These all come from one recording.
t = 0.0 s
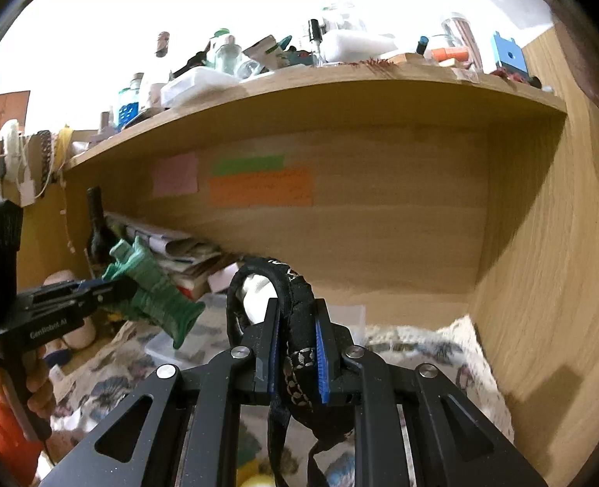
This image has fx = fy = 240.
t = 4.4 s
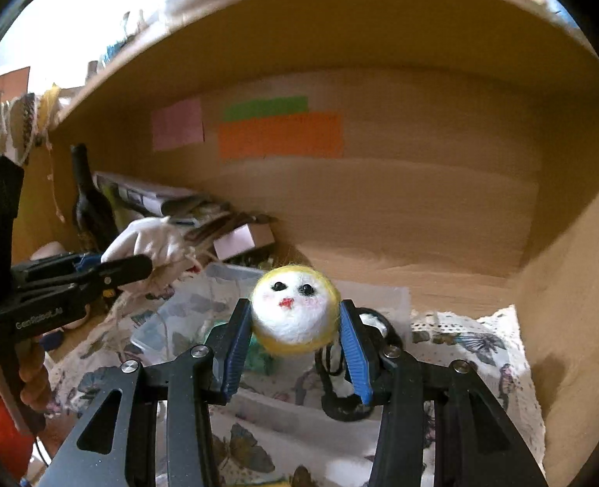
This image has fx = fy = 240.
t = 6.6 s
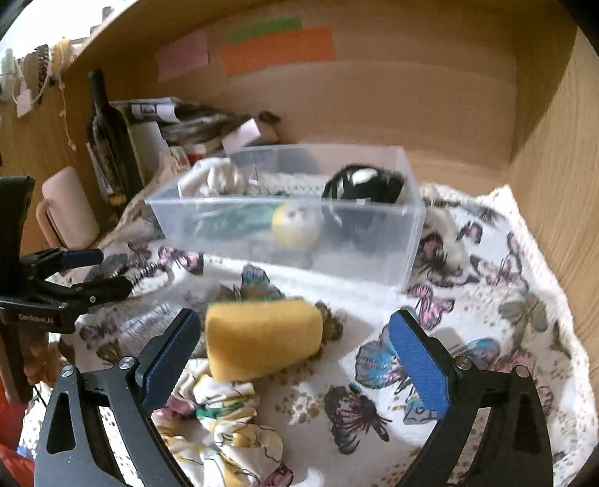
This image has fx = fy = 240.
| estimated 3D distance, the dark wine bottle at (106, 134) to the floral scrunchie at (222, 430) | 40.4 cm |
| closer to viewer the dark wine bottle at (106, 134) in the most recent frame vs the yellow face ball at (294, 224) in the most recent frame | the yellow face ball |
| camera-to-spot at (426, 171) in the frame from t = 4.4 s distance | 28.1 cm |
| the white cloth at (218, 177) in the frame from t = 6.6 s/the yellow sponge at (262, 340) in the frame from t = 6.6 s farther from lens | the white cloth |
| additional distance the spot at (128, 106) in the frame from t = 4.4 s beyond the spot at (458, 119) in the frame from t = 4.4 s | 5.8 cm |
